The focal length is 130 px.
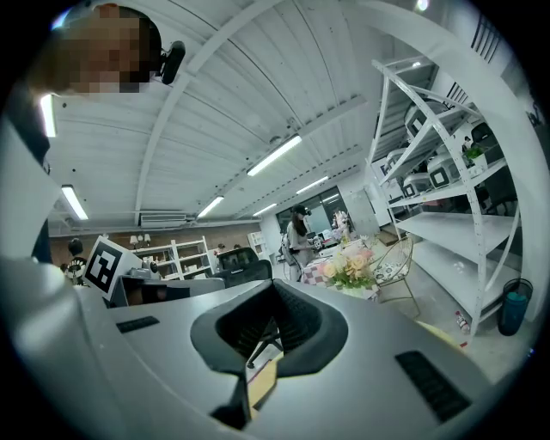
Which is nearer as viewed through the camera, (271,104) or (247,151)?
(271,104)

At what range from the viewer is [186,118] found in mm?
1272

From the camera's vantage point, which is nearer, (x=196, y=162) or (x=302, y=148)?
(x=196, y=162)

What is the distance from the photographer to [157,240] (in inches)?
123.94

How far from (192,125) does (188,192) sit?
6.359 feet

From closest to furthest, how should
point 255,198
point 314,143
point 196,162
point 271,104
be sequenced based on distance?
point 271,104 < point 196,162 < point 314,143 < point 255,198

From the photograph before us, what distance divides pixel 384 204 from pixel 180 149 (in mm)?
6011

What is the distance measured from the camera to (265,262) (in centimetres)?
102.9

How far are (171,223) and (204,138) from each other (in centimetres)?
305.1

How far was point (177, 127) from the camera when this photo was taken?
4.377 ft

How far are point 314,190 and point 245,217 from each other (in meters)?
3.116

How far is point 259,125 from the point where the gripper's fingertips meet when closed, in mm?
1949

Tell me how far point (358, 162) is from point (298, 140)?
3686 millimetres

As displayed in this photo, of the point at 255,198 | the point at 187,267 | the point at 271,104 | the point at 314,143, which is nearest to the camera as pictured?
the point at 271,104

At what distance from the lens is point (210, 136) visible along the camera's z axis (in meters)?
1.723

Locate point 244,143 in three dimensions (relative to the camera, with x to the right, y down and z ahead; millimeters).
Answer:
(-559, -1321, 2152)

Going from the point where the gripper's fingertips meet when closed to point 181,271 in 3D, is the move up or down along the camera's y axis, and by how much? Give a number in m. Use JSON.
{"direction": "down", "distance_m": 1.465}

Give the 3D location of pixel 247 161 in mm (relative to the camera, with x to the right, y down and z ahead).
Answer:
(-614, -1191, 2676)

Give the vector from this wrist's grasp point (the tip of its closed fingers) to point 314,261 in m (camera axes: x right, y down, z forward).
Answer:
(0.461, 0.475, 1.339)

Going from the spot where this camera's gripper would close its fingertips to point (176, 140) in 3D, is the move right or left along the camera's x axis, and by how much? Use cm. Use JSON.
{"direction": "left", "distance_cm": 147.5}

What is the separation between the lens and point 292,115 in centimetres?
183.9

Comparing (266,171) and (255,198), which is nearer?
(266,171)

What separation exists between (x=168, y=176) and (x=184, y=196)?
0.944m

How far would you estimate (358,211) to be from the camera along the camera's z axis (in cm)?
448.1

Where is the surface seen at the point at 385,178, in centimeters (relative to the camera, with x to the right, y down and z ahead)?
(162.9, -56.8, 154.7)

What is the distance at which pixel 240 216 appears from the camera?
523.3cm

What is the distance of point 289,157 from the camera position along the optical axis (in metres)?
3.017
